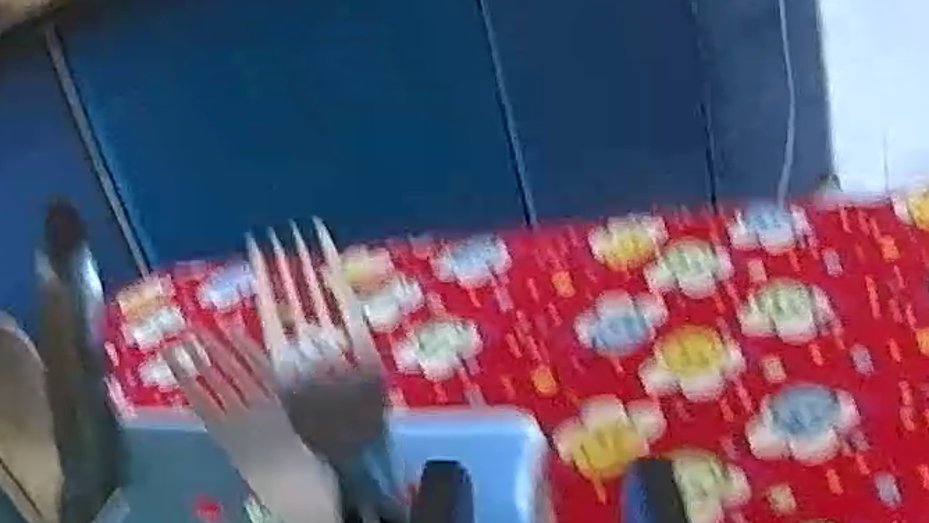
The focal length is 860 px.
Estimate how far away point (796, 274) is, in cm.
38.8
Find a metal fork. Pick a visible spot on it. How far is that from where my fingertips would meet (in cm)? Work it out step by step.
Where the fingertips would meet: at (548, 504), depth ≈ 12.9 cm
Metal fork: at (326, 355), depth ≈ 19.1 cm
Ahead = object depth − fingertip depth = 19.1 − 12.9 = 6.2 cm
Right of the fingertips ≈ -5.0 cm
Down from the fingertips ≈ -1.7 cm
Distance = √(ahead² + right² + down²) = √(6.2² + (-5.0)² + (-1.7)²) = 8.1 cm
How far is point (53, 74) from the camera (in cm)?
64.8
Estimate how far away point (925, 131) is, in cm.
145.8
